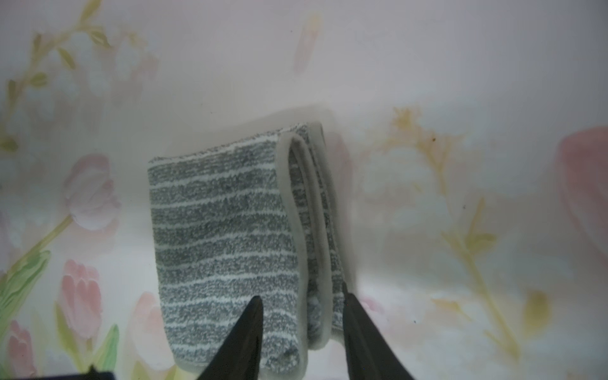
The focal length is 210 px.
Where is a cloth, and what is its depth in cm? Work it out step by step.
Location: (245, 227)
Edges: (157, 267), (340, 247)
Apparent size = √((340 - 157)² + (267 - 247)²) = 184 px
True size ≈ 13.5 cm
Distance from the camera = focal length × true size / apparent size = 210 × 13.5 / 184 = 15.4 cm
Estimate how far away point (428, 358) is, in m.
0.13
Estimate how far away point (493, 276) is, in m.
0.12
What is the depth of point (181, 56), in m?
0.17
